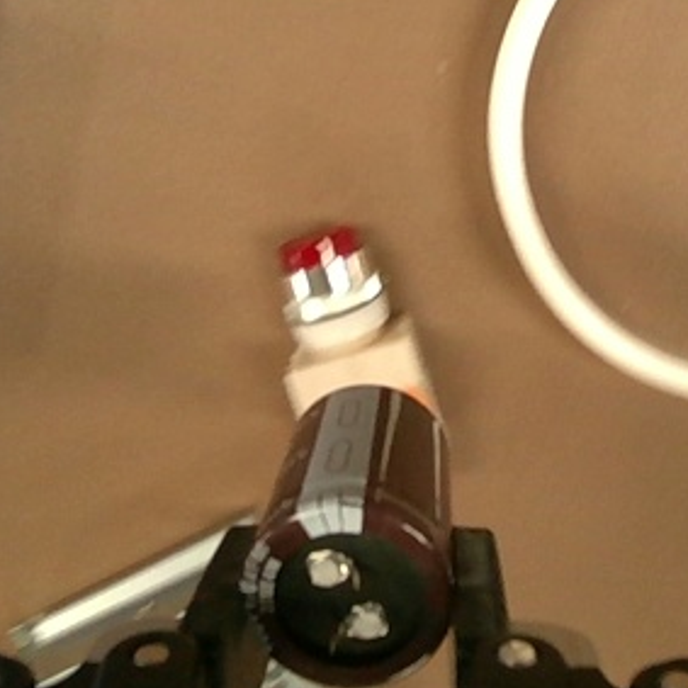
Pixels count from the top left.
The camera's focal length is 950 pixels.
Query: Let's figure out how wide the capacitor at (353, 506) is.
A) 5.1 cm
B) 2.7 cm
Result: B
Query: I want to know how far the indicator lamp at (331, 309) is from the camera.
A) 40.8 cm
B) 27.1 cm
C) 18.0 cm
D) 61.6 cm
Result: B
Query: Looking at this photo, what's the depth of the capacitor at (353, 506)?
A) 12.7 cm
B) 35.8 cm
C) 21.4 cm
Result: A
